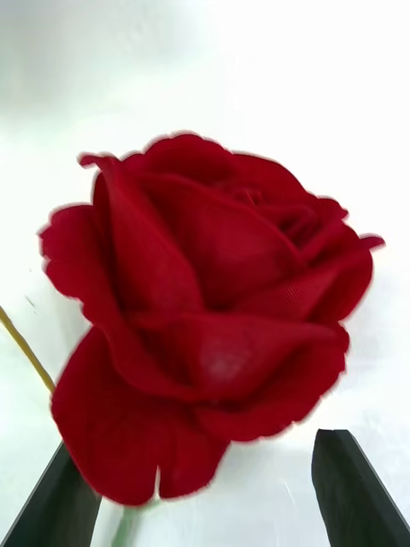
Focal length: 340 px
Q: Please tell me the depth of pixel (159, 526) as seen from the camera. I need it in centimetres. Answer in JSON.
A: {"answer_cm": 15}
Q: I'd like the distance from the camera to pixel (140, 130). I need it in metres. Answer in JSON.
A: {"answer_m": 0.12}
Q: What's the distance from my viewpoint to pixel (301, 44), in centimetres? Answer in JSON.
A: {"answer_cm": 11}
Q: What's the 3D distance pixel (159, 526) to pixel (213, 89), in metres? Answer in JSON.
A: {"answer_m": 0.18}
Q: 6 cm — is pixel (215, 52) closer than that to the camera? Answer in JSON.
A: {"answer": false}
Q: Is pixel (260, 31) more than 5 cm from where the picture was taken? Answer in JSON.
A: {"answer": true}
